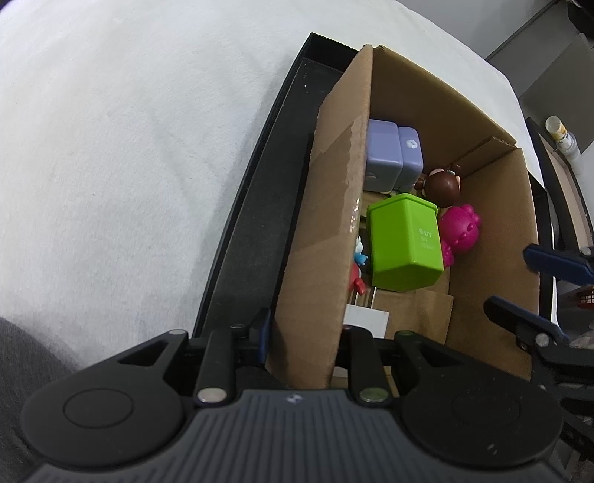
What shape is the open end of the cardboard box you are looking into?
It is roughly rectangular.

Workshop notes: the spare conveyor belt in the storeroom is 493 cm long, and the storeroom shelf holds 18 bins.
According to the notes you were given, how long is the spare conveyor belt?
The spare conveyor belt is 493 cm long.

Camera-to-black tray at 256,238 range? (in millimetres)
176 millimetres

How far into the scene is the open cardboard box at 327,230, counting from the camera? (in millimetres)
109 millimetres

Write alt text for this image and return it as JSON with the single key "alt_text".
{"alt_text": "View from a robot's wrist camera of an open cardboard box holding a green container, a pink object and other small items, on a white surface."}

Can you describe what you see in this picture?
I see an open cardboard box in a black tray on a white-covered surface, with a bright green container, purple-grey containers, a pink object and other small items inside, and black gripper parts in the foreground.

